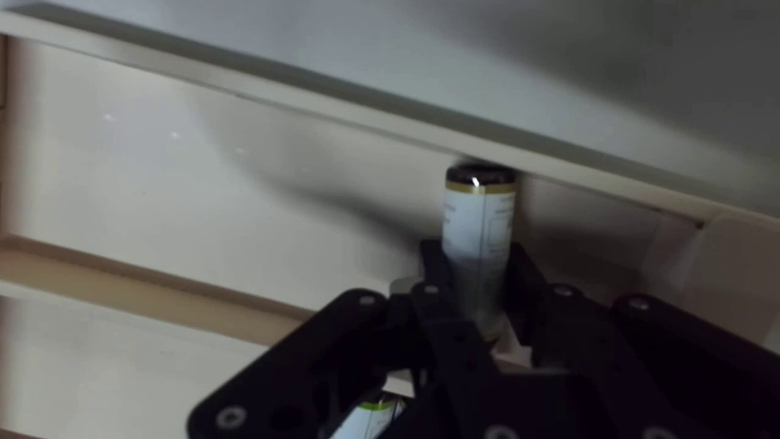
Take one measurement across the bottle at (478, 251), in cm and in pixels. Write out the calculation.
Physical size ≈ 2.3 cm
Endpoints: (442, 248), (509, 254)
Size in the image = √((509 − 442)² + (254 − 248)²) = 67 px
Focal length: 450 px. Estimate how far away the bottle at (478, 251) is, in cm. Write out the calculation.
Depth = focal length × physical size / size in the image = 450 × 2.3 / 67 = 15.4 cm
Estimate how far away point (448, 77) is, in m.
0.162
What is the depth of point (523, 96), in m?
0.164
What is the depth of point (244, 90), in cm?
15.1
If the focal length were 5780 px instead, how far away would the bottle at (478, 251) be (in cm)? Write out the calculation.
Depth = focal length × physical size / size in the image = 5780 × 2.3 / 67 = 198.4 cm
